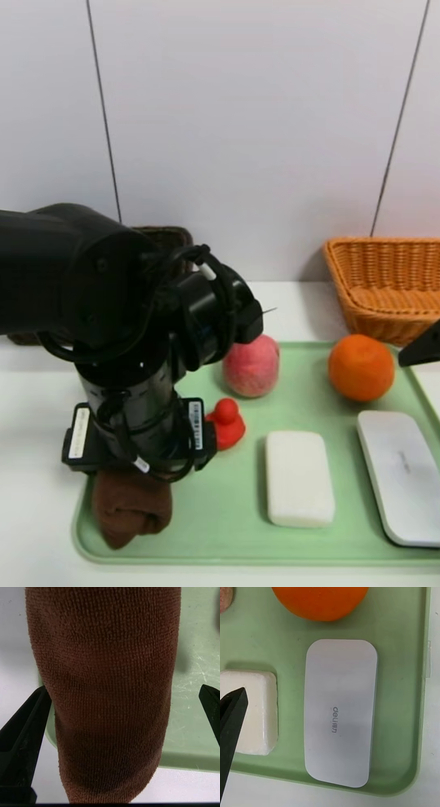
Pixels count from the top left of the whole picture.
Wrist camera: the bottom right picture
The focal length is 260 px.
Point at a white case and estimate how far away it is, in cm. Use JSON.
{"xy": [340, 711], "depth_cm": 22.0}
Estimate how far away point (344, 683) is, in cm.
21.6
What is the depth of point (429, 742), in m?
0.230
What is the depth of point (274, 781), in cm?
29.3
